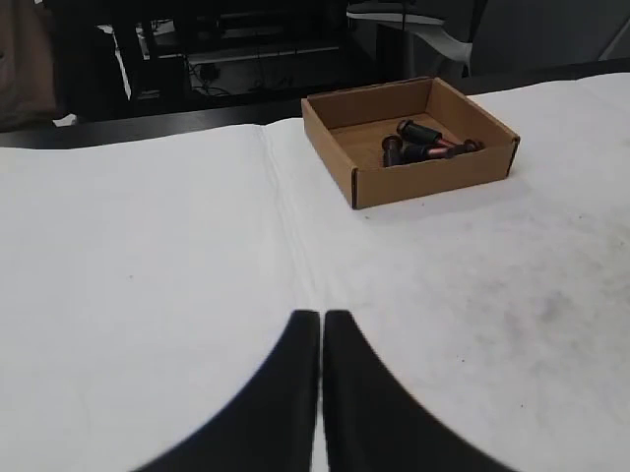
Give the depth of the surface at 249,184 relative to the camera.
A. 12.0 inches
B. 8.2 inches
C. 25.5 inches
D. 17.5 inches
D.
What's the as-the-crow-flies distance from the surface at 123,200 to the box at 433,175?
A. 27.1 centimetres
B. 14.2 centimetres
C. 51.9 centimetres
A.
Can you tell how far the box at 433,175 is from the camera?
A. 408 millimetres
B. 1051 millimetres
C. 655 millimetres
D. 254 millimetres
A.
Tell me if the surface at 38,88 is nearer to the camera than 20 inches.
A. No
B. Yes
A.
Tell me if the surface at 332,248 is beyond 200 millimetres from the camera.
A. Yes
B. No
A.
